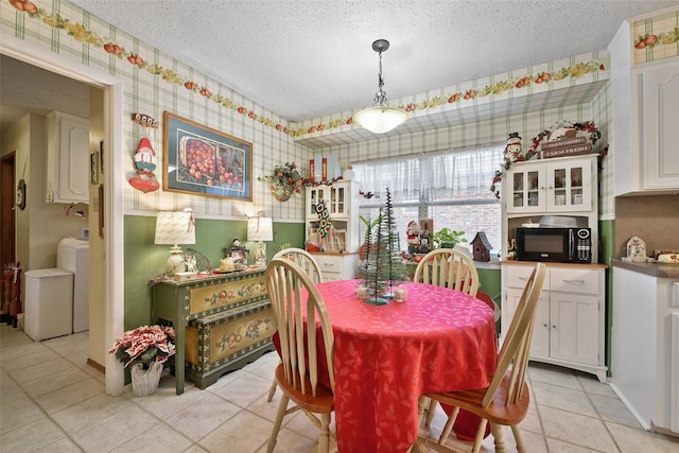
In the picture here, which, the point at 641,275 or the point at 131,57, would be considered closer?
the point at 641,275

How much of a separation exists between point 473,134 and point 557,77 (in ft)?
2.83

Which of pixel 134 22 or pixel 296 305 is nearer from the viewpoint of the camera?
pixel 296 305

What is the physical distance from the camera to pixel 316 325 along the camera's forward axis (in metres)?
1.24

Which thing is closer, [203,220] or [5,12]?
[5,12]

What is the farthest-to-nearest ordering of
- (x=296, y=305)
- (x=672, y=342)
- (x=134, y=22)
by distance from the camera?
(x=134, y=22) > (x=672, y=342) > (x=296, y=305)

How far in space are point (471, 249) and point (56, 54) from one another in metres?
3.74

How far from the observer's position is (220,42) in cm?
220

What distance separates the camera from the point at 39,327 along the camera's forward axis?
9.67ft

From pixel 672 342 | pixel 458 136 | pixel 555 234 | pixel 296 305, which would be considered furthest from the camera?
pixel 458 136

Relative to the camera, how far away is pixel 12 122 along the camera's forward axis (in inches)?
146

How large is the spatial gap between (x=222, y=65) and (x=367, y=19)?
1339mm

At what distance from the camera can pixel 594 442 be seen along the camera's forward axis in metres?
1.55

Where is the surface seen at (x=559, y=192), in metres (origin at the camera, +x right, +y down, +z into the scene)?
(1.96, -0.30, 2.56)

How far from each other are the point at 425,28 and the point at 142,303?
2910mm

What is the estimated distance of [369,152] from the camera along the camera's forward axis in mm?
3760

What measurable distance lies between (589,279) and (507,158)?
1230mm

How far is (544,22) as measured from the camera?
6.48ft

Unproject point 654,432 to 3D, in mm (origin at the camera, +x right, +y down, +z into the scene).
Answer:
(1782, 1166, 1627)

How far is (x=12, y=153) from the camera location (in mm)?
3861

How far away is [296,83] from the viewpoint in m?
2.77

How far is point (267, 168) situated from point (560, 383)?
132 inches

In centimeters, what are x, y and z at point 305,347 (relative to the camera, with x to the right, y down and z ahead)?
(-16, 56, 133)
